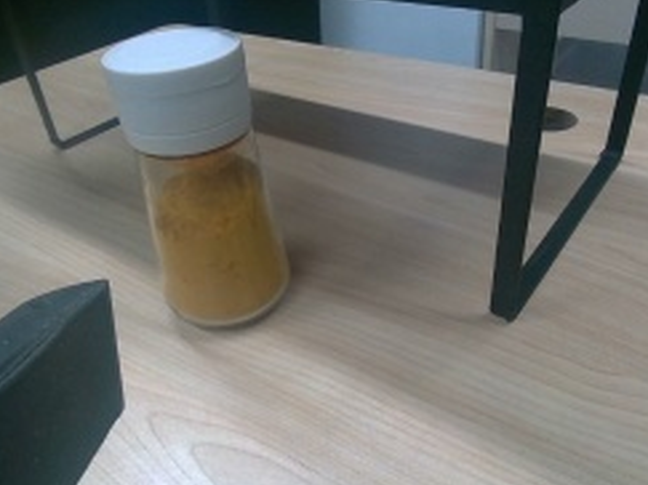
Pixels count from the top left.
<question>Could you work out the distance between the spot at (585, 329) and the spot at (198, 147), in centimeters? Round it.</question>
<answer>Just about 23 cm.</answer>
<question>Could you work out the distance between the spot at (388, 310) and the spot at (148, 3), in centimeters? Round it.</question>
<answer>Just about 100 cm.</answer>
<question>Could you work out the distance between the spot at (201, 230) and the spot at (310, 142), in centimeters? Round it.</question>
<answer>Just about 27 cm.</answer>
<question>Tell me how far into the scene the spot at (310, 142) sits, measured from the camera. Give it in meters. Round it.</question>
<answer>Around 0.56 m.</answer>
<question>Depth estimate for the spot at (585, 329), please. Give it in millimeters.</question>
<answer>The spot at (585, 329) sits about 323 mm away.</answer>
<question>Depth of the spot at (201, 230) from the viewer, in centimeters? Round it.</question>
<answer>It's about 31 cm away.</answer>
